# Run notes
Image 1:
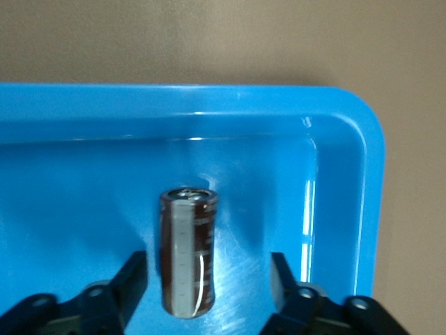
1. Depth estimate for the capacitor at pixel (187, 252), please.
Roughly 129 mm.
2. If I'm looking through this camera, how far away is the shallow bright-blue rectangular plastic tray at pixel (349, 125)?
The shallow bright-blue rectangular plastic tray at pixel (349, 125) sits about 137 mm away.
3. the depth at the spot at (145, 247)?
Estimated at 152 mm.
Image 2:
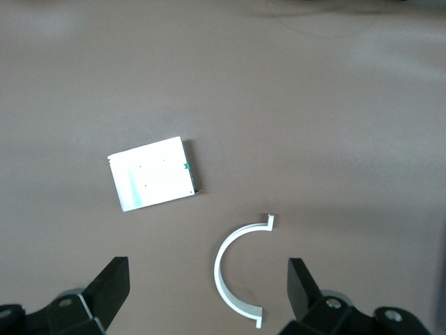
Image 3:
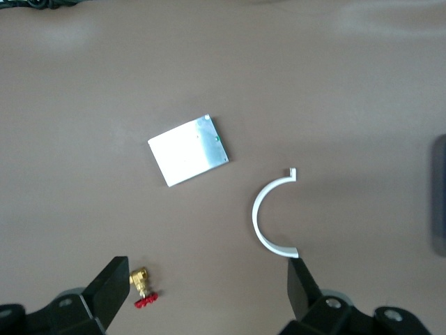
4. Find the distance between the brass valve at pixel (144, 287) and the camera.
The camera is 576 mm from the brass valve at pixel (144, 287).
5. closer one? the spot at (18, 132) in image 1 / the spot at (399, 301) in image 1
The spot at (18, 132) in image 1 is closer.
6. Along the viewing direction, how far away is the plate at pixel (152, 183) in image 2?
The camera is 451 mm from the plate at pixel (152, 183) in image 2.
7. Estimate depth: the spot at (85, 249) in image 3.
Depth: 589 mm.
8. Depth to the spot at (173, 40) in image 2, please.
Looks like 468 mm.
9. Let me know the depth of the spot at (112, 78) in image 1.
Looks like 135 mm.
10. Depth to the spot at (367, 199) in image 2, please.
Maybe 453 mm.
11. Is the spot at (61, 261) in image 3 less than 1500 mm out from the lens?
Yes
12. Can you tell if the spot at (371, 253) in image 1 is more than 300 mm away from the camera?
No
